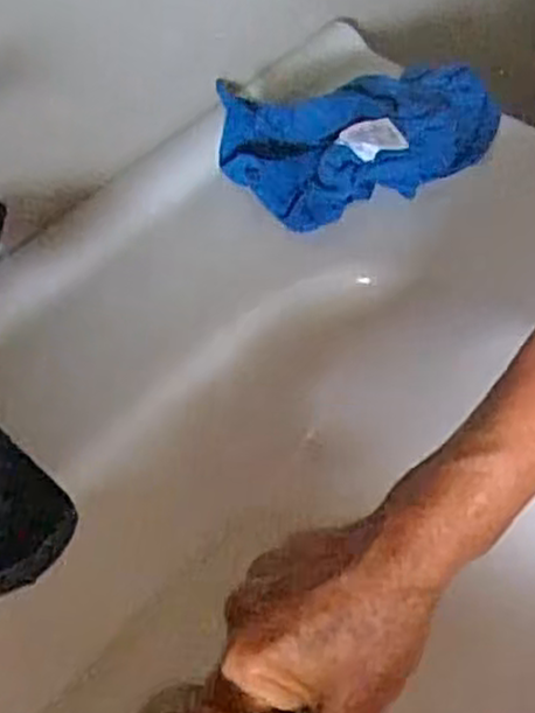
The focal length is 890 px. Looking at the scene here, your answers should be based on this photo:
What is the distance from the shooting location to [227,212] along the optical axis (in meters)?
0.549

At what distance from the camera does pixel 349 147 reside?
523mm

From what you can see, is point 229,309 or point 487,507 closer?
point 487,507

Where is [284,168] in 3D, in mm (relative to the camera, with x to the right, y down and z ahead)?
(10, -116, 544)

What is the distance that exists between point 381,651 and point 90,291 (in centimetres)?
28.7

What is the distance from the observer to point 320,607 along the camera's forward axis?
33.8 cm

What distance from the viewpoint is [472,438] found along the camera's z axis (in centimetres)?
33.4

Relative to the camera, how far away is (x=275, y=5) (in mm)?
594

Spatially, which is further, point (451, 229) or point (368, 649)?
point (451, 229)

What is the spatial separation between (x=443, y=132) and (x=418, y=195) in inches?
1.74

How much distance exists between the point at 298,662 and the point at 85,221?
0.997 feet

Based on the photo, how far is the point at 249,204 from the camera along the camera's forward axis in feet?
1.801

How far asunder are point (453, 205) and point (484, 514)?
0.268 m

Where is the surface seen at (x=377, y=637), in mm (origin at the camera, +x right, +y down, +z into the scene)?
(41, 101, 335)

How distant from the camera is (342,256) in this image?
0.533 meters

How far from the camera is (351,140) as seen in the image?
52.2 cm

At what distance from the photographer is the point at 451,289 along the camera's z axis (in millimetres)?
535

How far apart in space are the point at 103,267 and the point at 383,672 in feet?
0.964

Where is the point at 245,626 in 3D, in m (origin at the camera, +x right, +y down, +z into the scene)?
(-0.007, 0.100, 0.351)

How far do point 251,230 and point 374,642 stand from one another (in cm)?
28.0
